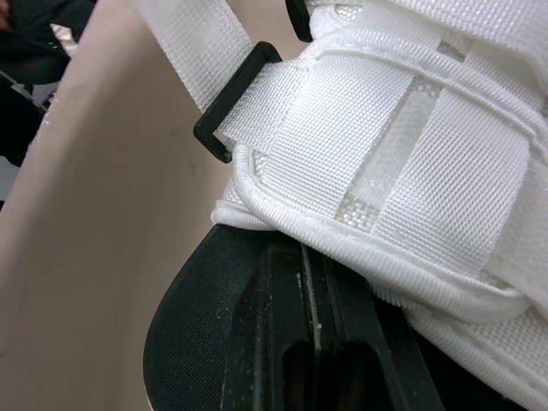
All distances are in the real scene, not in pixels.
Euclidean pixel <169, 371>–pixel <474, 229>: 3 in
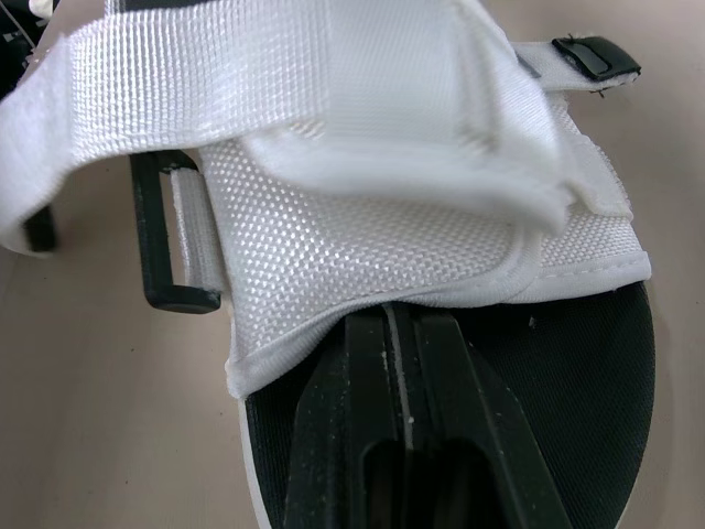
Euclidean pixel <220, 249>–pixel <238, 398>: 1 in
